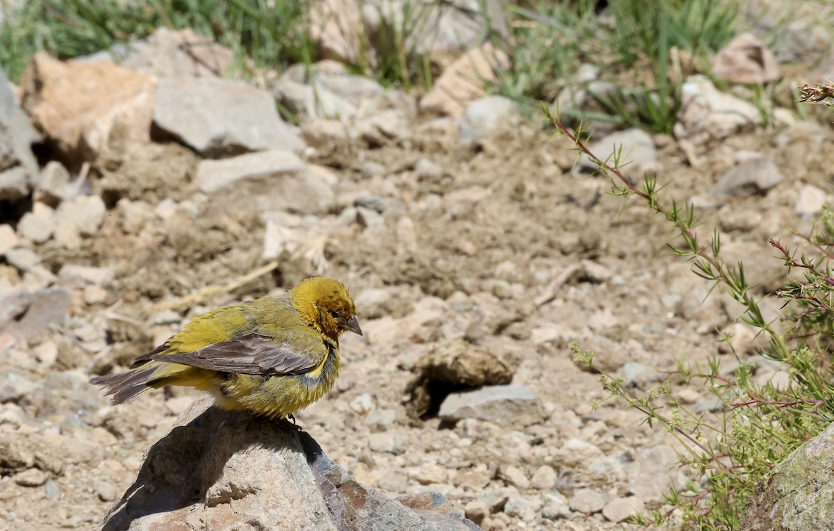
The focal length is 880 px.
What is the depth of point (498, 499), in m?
4.62
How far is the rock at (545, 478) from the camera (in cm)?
479.3
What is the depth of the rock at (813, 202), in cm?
693.4
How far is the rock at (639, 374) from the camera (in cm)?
552.7
